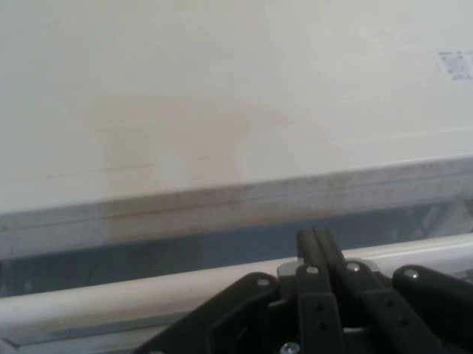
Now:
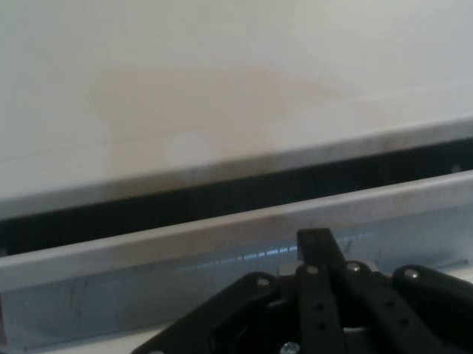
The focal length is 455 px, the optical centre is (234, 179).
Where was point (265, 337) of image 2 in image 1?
moved
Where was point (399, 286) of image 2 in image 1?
on the gripper
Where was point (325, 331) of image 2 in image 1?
on the gripper
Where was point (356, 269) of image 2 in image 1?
on the gripper
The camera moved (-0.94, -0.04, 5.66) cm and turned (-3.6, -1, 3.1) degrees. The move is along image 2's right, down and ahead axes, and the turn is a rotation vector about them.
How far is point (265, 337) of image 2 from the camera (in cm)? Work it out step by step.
In image 1: it moved, so can't triangulate
Depth by eye ≈ 12.9 cm
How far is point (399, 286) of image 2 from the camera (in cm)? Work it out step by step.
In image 1: it moves with the camera, so can't triangulate
Depth by eye ≈ 13.3 cm
